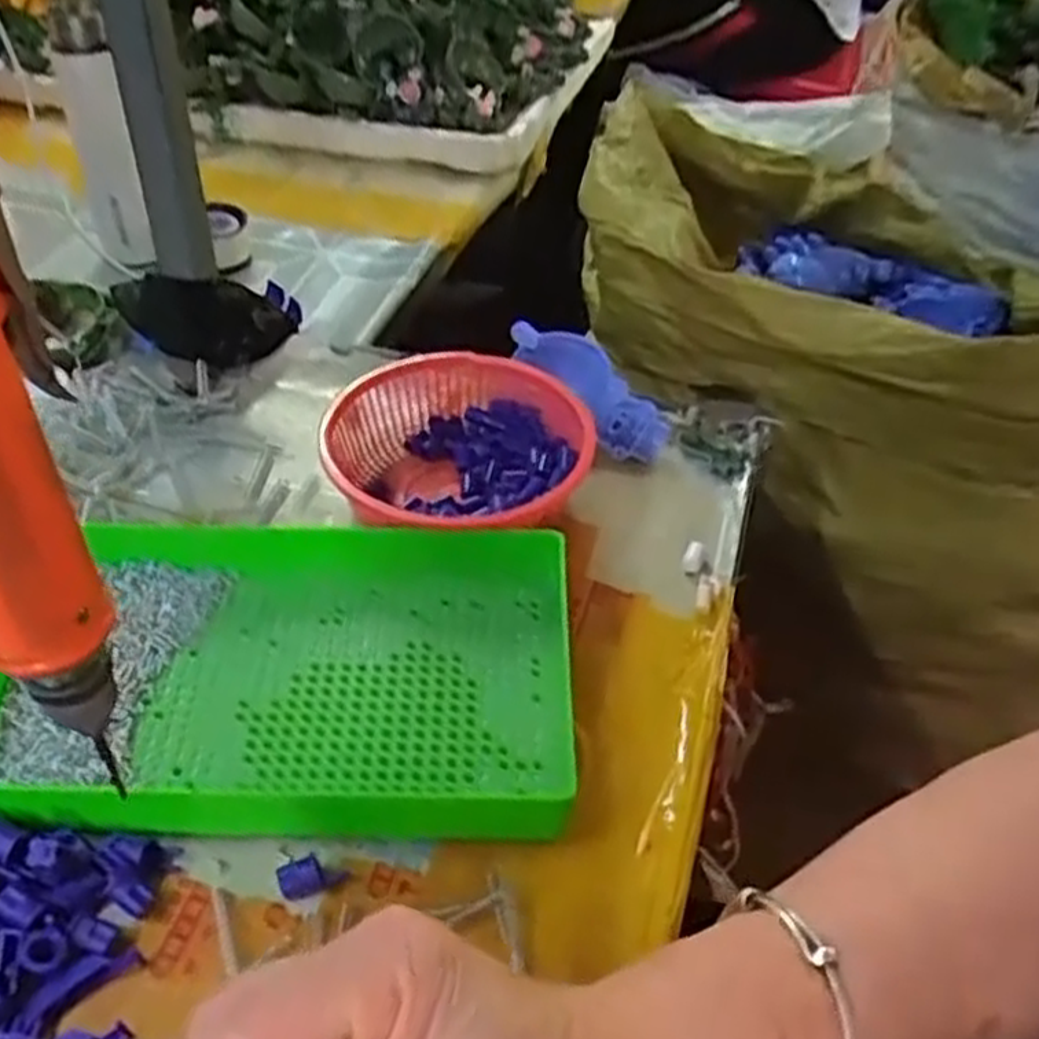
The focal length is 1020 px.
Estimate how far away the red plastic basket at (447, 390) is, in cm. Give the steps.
Edge pixels: (318, 441), (597, 441)
Real size: about 14.5 cm
Size in the image = 597 - 318 = 279 px
Depth = focal length * real size / size in the image = 1020 * 14.5 / 279 = 53.0 cm
